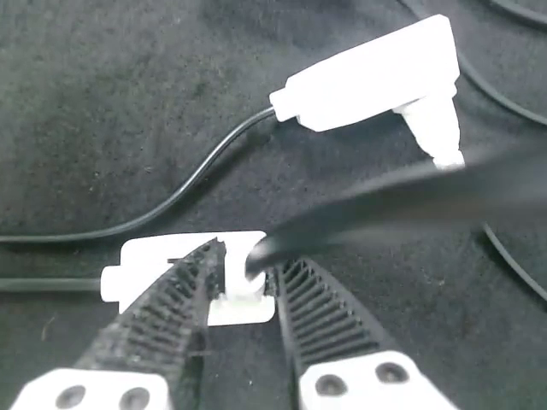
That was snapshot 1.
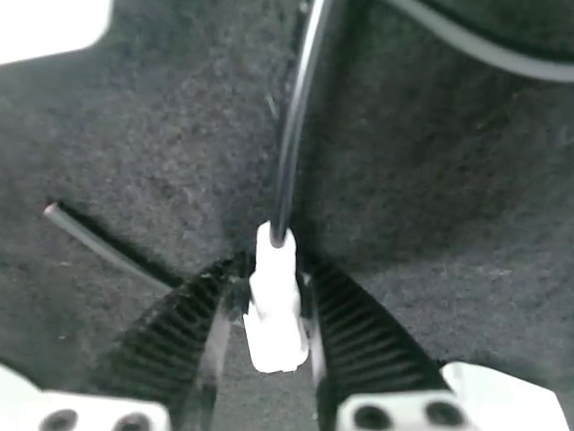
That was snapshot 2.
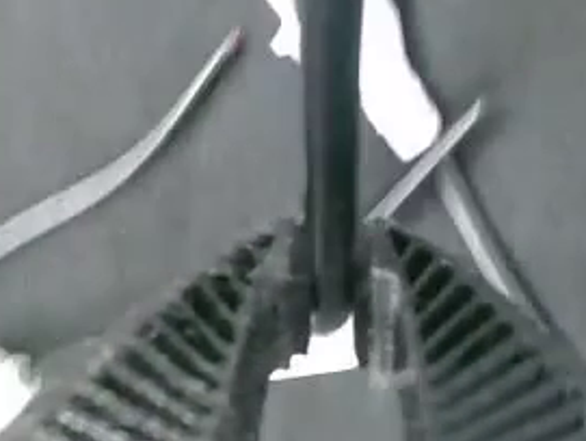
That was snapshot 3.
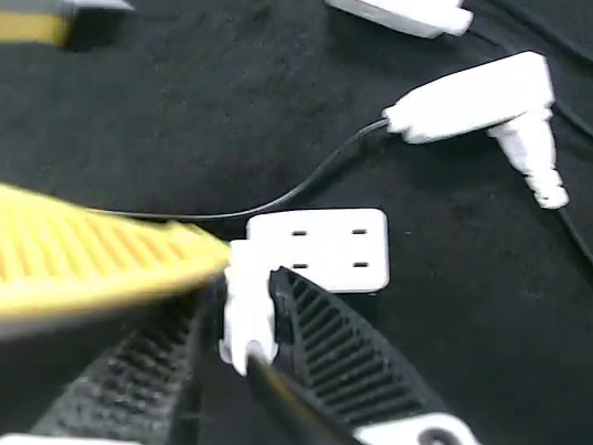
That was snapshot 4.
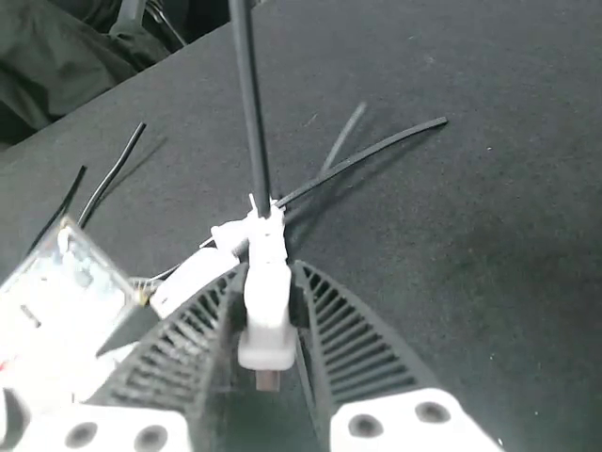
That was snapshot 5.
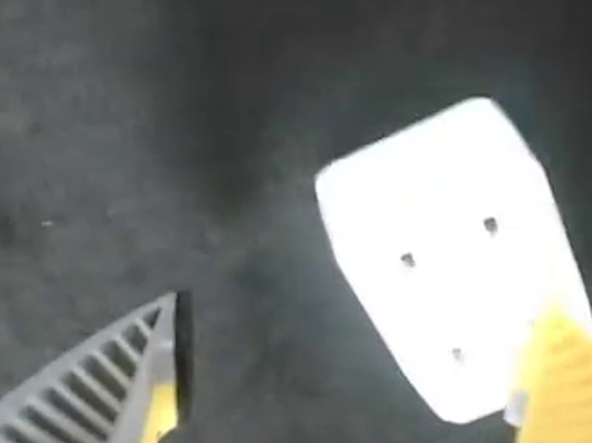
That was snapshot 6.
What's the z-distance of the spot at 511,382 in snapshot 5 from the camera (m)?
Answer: 0.194 m.
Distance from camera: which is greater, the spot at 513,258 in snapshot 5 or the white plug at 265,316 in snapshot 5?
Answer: The spot at 513,258 in snapshot 5.
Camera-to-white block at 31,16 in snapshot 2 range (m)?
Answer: The white block at 31,16 in snapshot 2 sits about 0.052 m away.
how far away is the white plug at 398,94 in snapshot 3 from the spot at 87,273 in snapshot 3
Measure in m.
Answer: Roughly 0.091 m.
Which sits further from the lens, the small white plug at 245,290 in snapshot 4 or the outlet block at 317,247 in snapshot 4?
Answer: Probably the outlet block.
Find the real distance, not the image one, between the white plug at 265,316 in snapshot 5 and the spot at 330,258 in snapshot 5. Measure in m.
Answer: They're about 0.139 m apart.
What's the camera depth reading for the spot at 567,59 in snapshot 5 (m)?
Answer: I'd estimate 0.254 m.
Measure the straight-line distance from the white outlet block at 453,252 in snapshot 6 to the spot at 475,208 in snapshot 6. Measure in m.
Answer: Roughly 0.007 m in a straight line.
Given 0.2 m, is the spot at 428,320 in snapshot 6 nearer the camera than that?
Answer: Yep.
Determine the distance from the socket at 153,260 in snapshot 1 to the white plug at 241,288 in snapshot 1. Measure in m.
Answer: Looks like 0.031 m.
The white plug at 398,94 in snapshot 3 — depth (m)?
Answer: The camera is 0.203 m from the white plug at 398,94 in snapshot 3.
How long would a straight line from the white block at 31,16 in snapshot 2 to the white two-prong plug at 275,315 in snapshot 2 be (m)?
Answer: Roughly 0.087 m in a straight line.
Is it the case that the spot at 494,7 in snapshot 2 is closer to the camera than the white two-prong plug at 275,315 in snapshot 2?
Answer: Yep.
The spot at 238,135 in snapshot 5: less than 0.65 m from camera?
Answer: Yep.
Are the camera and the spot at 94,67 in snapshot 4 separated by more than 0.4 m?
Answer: Nope.
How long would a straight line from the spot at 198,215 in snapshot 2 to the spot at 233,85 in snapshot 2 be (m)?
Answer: Roughly 0.036 m.
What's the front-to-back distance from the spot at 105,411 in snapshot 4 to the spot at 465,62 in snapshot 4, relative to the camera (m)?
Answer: I'd say 0.139 m.
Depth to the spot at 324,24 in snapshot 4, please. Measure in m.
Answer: About 0.220 m from the camera.
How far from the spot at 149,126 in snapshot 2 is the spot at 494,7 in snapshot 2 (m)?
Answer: ~0.066 m
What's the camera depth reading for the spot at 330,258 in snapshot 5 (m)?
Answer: The camera is 0.255 m from the spot at 330,258 in snapshot 5.
